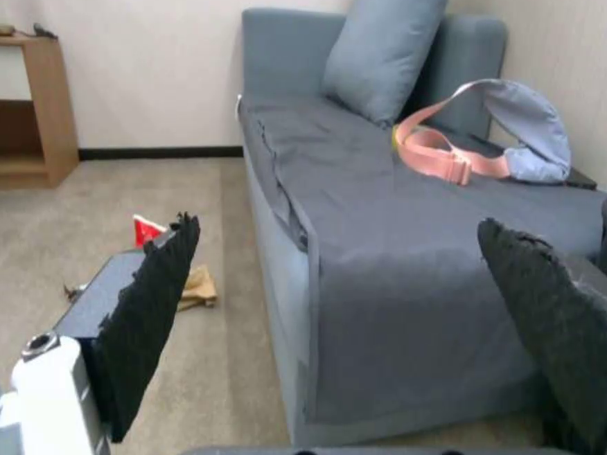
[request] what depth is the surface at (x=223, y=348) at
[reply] 0.802 m.
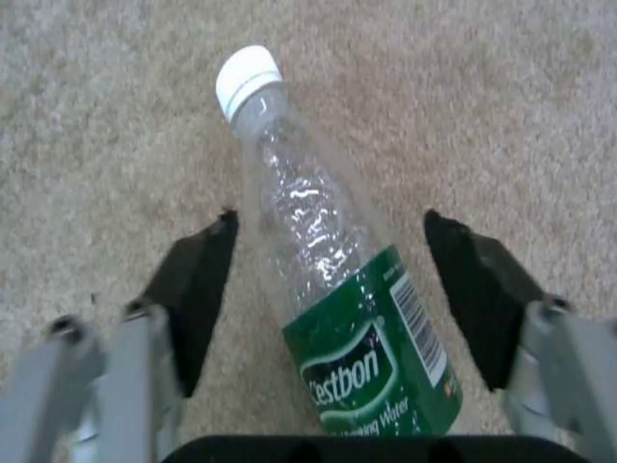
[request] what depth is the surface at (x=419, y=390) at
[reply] 0.113 m.
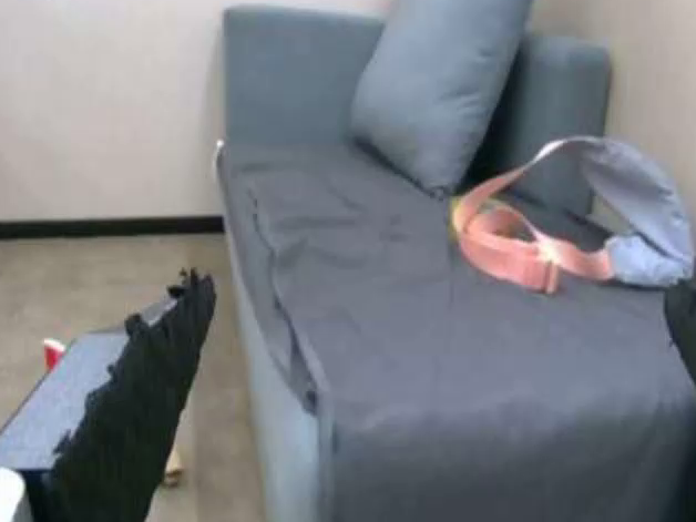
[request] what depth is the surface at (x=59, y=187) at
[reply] 1.804 m.
